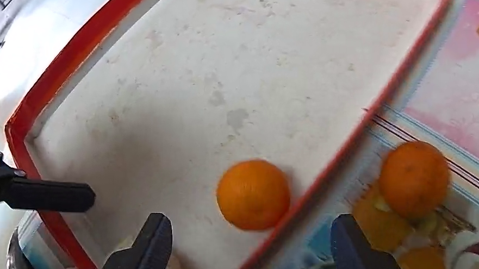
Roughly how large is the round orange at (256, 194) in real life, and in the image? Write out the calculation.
Real size ≈ 3.5 cm
Edge pixels: (216, 194), (290, 194)
Size in the image = 290 - 216 = 74 px
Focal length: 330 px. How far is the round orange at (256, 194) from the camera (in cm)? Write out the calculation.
Distance from the camera = focal length · real size / size in the image = 330 · 3.5 / 74 = 15.6 cm
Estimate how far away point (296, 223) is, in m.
0.170
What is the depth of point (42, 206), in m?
0.161
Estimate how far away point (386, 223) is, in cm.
15.6
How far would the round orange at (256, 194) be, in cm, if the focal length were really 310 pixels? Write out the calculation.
Distance from the camera = focal length · real size / size in the image = 310 · 3.5 / 74 = 14.7 cm
